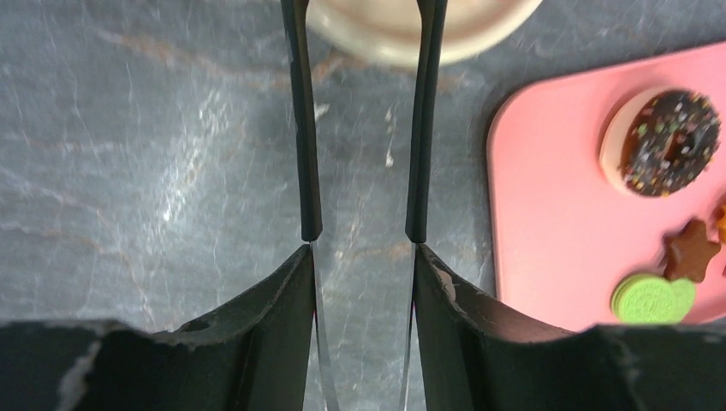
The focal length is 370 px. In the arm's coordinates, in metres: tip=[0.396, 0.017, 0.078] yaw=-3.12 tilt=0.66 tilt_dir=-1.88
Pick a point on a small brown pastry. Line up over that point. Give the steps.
Small brown pastry: at (692, 250)
Where the gripper would land: (336, 209)
Gap right in the image ≈ 0.266 m
Gap up in the image ≈ -0.049 m
Image right, in the arm's axes = (cos(yaw), sin(yaw)) = (cos(-3.12), sin(-3.12)) = (-1.000, -0.022)
Image up, in the arm's axes = (-sin(yaw), cos(yaw)) = (0.022, -1.000)
Move = gap right * image right + gap up * image up = 0.266 * (-1.000, -0.022) + (-0.049) * (0.022, -1.000) = (-0.267, 0.043) m
Target = tip + move = (0.396, 0.017) + (-0.267, 0.043) = (0.129, 0.060) m
Distance to move = sqrt((-0.267)^2 + 0.043^2) = 0.270 m
Lined up before the move (within 0.02 m)? 0.270 >= 0.02, so no
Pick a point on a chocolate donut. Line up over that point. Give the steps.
Chocolate donut: at (671, 139)
Where the gripper would land: (336, 209)
Gap right in the image ≈ 0.200 m
Gap up in the image ≈ 0.037 m
Image right, in the arm's axes = (cos(yaw), sin(yaw)) = (cos(-3.12), sin(-3.12)) = (-1.000, -0.022)
Image up, in the arm's axes = (-sin(yaw), cos(yaw)) = (0.022, -1.000)
Move = gap right * image right + gap up * image up = 0.200 * (-1.000, -0.022) + 0.037 * (0.022, -1.000) = (-0.199, -0.041) m
Target = tip + move = (0.396, 0.017) + (-0.199, -0.041) = (0.197, -0.024) m
Distance to move = sqrt((-0.199)^2 + (-0.041)^2) = 0.203 m
Lined up before the move (within 0.02 m)? 0.203 >= 0.02, so no
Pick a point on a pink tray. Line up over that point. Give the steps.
Pink tray: at (578, 231)
Where the gripper would land: (336, 209)
Gap right in the image ≈ 0.167 m
Gap up in the image ≈ -0.028 m
Image right, in the arm's axes = (cos(yaw), sin(yaw)) = (cos(-3.12), sin(-3.12)) = (-1.000, -0.022)
Image up, in the arm's axes = (-sin(yaw), cos(yaw)) = (0.022, -1.000)
Move = gap right * image right + gap up * image up = 0.167 * (-1.000, -0.022) + (-0.028) * (0.022, -1.000) = (-0.168, 0.024) m
Target = tip + move = (0.396, 0.017) + (-0.168, 0.024) = (0.228, 0.041) m
Distance to move = sqrt((-0.168)^2 + 0.024^2) = 0.170 m
Lined up before the move (within 0.02 m)? 0.170 >= 0.02, so no
